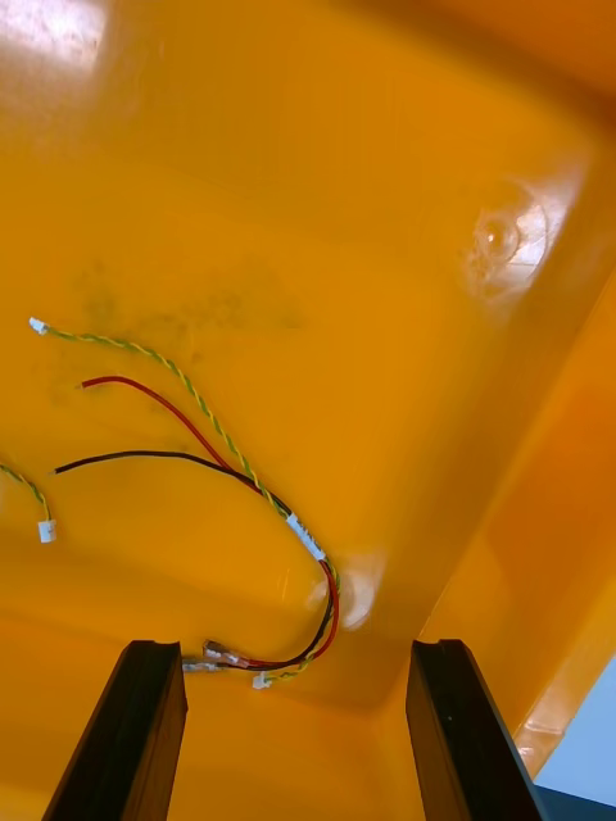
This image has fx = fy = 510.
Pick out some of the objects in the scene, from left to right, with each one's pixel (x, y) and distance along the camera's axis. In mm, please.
wire harness: [46, 527], 197 mm
wire harness: [216, 656], 222 mm
yellow plastic bin: [377, 241], 176 mm

